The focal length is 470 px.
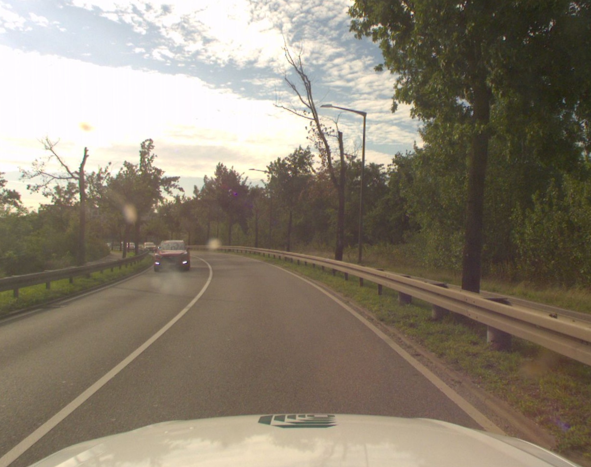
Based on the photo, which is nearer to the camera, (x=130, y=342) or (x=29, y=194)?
(x=130, y=342)

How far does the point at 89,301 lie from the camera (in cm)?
1286

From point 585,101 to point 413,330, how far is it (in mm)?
4004

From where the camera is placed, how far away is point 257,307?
10.8 m

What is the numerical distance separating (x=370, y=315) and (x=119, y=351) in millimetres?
4672

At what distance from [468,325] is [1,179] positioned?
36.2 meters

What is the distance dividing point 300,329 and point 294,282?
29.4 ft

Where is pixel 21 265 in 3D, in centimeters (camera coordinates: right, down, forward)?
(-1243, 143, 2109)

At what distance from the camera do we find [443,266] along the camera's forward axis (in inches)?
759

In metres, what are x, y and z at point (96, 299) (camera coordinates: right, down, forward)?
(-5.78, 1.89, 13.51)

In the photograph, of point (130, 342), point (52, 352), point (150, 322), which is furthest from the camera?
point (150, 322)

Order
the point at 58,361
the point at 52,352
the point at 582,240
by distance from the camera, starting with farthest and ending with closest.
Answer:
the point at 582,240, the point at 52,352, the point at 58,361

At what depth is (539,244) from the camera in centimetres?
1815

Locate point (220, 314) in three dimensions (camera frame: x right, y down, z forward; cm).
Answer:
(-159, 170, 985)

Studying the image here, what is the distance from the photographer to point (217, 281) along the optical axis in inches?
726

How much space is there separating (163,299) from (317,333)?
6711 mm

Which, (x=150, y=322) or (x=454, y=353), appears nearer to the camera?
(x=454, y=353)

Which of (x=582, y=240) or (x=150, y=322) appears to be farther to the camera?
(x=582, y=240)

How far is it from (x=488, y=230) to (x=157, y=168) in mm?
31800

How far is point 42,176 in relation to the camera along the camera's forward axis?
19224 millimetres

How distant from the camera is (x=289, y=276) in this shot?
19657 mm

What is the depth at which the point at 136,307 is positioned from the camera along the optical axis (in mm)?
11570

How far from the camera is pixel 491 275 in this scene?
1647 centimetres
